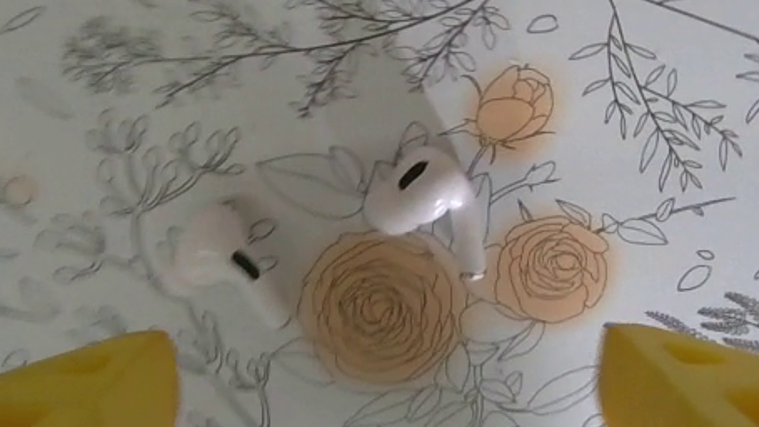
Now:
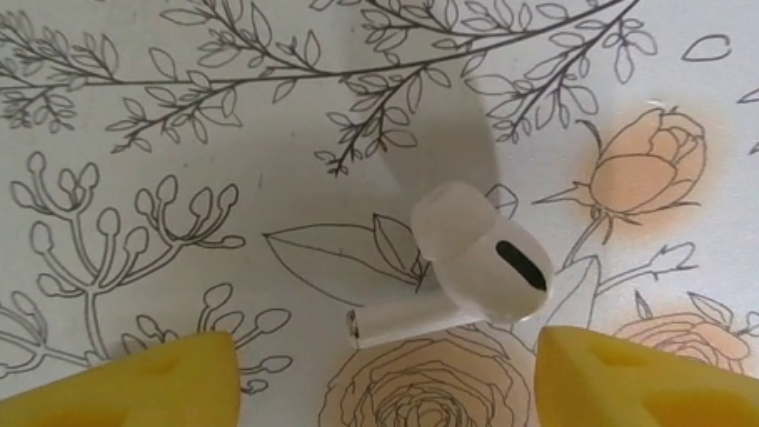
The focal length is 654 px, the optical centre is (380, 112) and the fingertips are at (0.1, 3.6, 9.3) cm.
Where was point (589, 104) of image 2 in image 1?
[469, 64]
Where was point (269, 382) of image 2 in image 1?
[261, 278]
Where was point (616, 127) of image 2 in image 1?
[489, 79]
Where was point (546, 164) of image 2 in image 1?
[444, 106]
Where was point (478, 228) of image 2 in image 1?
[402, 155]
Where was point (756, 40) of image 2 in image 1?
[574, 18]
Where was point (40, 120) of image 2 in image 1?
[111, 87]
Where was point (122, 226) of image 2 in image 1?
[160, 160]
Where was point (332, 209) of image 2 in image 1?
[303, 143]
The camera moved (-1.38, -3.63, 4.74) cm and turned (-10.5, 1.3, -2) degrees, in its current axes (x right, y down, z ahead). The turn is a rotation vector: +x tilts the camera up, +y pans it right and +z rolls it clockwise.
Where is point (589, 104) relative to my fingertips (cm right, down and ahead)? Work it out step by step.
Match in image 1: (469, 64)
Lens distortion: small
Corrected for the turn = (469, 64) rotated by (10.5, -1.3, 2) degrees = (460, -56)
Parallax in y = -56 − 104 = -160 px
Pixels from centre = -56 − 112 = -168 px
Depth = (focal length × move down − pixels from centre × move ahead) ÷ parallax = (654 × (-3.63) − (-168) × 4.74) ÷ (-160) = (-2374.02 − (-796.32)) ÷ (-160) = -1577.7 ÷ (-160) = 9.9 cm
Right of the camera = (x − centre x) × depth ÷ focal length = (589 − 380) × 9.9 ÷ 654 = 3.2 cm
Down from the camera = (y − centre y) × depth ÷ focal length = (104 − 112) × 9.9 ÷ 654 = -0.1 cm
Offset = (right, down, depth) − fingertips = (3.2, -0.1, 9.9) − (0.1, 3.6, 9.3) = (3.1, -3.7, 0.6) cm
If I closed now, would that point be between the fingertips? no
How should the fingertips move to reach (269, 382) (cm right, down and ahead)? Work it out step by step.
Match in image 1: (261, 278)
Lens distortion: small
Corrected for the turn = (261, 278) rotated by (10.5, -1.3, 2) degrees = (246, 151)
Parallax in y = 151 − 382 = -231 px
Pixels from centre = 151 − 112 = 39 px
Depth = (focal length × move down − pixels from centre × move ahead) ÷ parallax = (654 × (-3.63) − 39 × 4.74) ÷ (-231) = (-2374.02 − 184.86) ÷ (-231) = -2558.88 ÷ (-231) = 11.1 cm
Right of the camera = (x − centre x) × depth ÷ focal length = (269 − 380) × 11.1 ÷ 654 = -1.9 cm
Down from the camera = (y − centre y) × depth ÷ focal length = (382 − 112) × 11.1 ÷ 654 = 4.6 cm
Offset = (right, down, depth) − fingertips = (-1.9, 4.6, 11.1) − (0.1, 3.6, 9.3) = (-2.0, 1.0, 1.8) cm
If I closed now, would that point be between the fingertips? maybe
